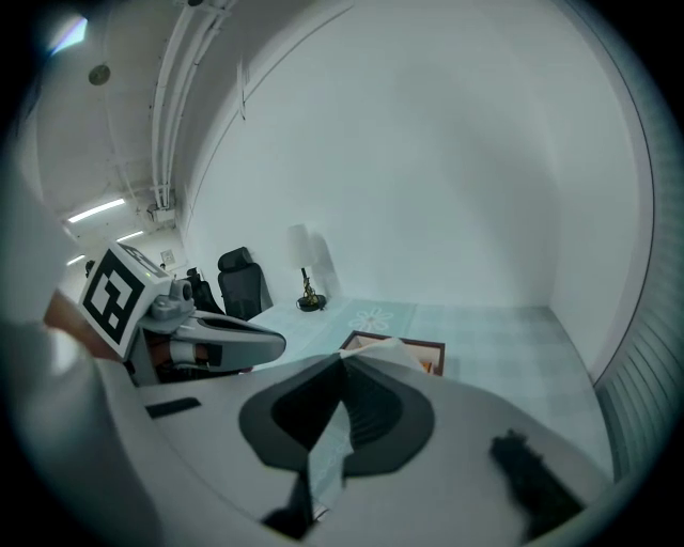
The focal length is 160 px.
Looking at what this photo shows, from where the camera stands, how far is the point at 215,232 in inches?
60.86

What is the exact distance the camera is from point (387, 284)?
62.6 centimetres

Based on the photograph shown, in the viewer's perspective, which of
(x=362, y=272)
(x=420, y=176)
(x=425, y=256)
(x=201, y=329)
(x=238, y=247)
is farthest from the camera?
(x=238, y=247)

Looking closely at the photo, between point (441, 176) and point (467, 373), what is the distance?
20.49 inches

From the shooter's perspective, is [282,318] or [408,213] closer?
[408,213]

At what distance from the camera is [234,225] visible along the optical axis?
3.904 ft

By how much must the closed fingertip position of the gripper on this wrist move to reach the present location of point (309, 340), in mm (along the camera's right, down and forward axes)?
(-108, 173, 411)

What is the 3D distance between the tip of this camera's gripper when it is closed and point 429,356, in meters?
0.26

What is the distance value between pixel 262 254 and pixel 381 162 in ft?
3.09

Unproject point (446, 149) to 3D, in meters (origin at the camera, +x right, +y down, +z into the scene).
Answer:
(0.300, -0.365, 0.354)

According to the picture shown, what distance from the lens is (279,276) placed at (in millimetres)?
1027

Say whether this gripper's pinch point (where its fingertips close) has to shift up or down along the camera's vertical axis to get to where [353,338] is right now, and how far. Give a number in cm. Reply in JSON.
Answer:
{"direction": "down", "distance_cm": 9.3}

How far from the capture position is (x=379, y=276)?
63.1 cm

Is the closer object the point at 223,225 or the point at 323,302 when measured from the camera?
the point at 323,302

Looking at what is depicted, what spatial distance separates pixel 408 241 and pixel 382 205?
15.6 cm

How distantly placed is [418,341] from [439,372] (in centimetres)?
7.9

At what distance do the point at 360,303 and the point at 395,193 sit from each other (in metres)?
0.45

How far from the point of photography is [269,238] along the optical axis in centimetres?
94.7

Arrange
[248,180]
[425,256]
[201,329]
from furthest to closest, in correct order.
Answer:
[248,180]
[425,256]
[201,329]

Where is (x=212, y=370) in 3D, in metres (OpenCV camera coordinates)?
(-0.117, 0.086, 0.107)

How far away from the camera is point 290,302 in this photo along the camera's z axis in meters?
0.85

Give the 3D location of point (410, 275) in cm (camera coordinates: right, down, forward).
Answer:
(24.5, 0.5, 56.0)

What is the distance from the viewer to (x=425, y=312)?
0.51 meters

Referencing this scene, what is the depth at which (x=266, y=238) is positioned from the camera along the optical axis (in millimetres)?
970

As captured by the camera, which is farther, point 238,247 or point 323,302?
point 238,247

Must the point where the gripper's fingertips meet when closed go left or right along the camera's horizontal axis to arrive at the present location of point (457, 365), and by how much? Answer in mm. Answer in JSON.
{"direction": "right", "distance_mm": 265}

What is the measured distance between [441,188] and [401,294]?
1.301ft
